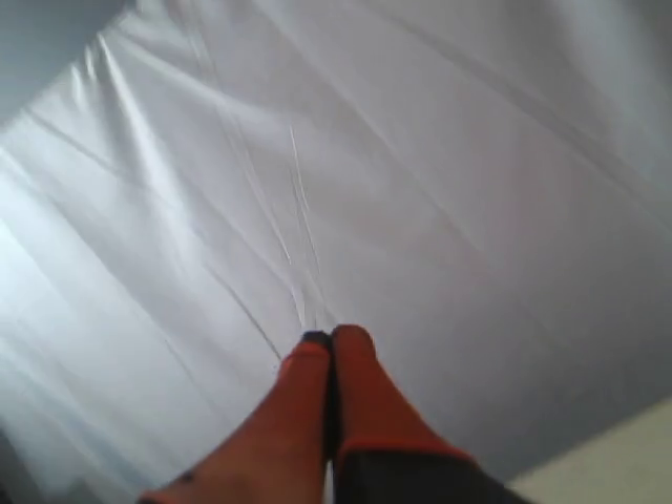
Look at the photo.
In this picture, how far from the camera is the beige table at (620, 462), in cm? 60.7 cm
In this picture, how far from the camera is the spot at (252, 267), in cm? 86.3 cm
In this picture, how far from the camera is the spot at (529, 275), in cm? 76.4 cm
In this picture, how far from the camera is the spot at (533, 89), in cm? 72.8 cm
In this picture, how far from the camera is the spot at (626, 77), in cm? 70.3 cm
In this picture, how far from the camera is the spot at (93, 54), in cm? 86.2 cm
